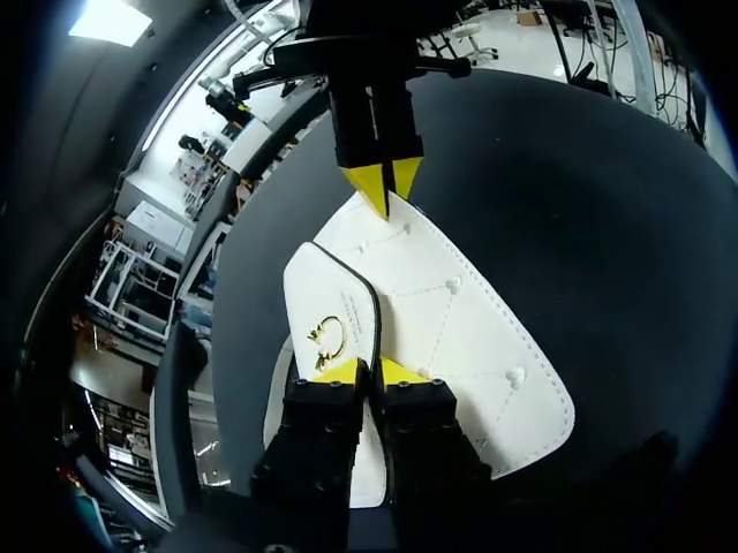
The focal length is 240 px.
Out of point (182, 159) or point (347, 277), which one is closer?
point (347, 277)

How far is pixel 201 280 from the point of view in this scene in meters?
1.363

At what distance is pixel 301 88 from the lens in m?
3.501

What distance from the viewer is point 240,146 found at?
46.91 inches

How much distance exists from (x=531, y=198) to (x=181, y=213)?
5.594 metres

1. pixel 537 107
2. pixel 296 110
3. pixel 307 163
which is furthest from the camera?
pixel 296 110

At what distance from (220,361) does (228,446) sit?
6.19 inches

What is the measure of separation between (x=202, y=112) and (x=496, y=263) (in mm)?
5570

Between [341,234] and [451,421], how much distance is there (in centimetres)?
14.7

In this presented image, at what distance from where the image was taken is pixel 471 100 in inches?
9.31

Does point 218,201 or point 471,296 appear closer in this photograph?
point 471,296

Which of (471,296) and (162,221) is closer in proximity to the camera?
(471,296)

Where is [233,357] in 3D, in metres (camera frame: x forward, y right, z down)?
(0.329, -0.214, 0.132)

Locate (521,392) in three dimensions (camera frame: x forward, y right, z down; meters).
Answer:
(0.069, 0.056, 0.043)

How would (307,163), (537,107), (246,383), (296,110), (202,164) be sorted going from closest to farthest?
(537,107)
(246,383)
(307,163)
(296,110)
(202,164)

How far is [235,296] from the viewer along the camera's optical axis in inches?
16.16

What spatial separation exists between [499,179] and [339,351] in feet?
0.594

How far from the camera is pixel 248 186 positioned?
4510 mm

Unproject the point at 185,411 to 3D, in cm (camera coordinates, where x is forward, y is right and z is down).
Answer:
(58.3, -65.9, 49.5)

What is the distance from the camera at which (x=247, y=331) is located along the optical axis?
1.075 ft

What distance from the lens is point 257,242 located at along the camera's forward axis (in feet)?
1.468

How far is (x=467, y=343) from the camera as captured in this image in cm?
9.4

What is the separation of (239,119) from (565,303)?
192.86 inches
